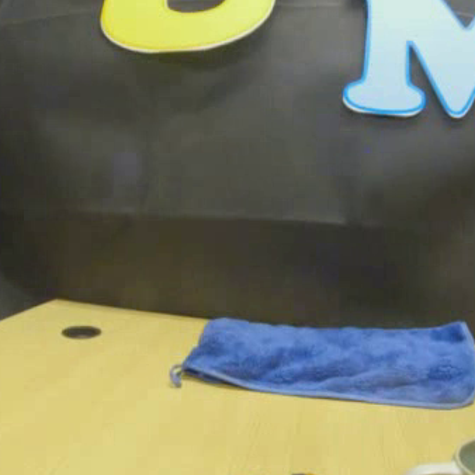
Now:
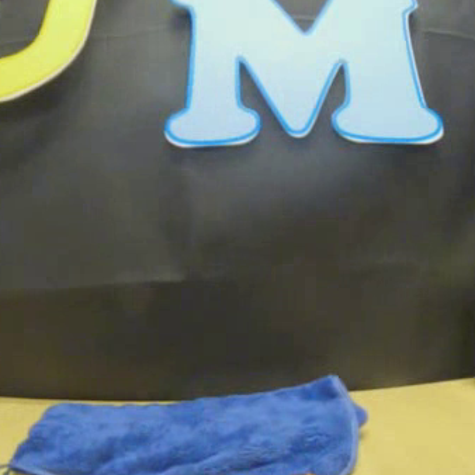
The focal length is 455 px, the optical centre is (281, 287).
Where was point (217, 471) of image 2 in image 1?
[368, 385]
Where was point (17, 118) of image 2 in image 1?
[201, 67]
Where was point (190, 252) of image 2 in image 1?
[355, 203]
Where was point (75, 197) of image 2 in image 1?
[258, 143]
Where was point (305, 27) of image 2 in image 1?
[466, 23]
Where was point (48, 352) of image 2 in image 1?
[210, 275]
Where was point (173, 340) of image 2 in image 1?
[327, 277]
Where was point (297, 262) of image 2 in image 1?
[444, 223]
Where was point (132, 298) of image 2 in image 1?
[298, 236]
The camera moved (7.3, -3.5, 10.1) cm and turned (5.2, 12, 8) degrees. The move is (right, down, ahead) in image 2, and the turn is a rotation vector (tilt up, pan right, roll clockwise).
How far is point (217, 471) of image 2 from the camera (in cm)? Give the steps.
Match in image 1: (368, 385)
Lens distortion: too large to triangulate
Estimated depth ≈ 39.4 cm
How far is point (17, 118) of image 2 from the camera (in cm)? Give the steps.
Match in image 1: (201, 67)
Lens distortion: too large to triangulate
Estimated depth ≈ 52.6 cm
